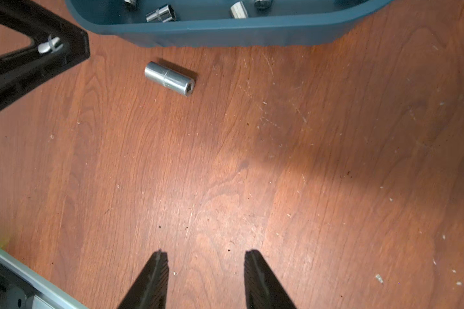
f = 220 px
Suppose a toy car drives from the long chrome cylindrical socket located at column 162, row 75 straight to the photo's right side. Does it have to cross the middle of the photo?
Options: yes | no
yes
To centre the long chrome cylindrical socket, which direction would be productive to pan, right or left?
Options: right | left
left
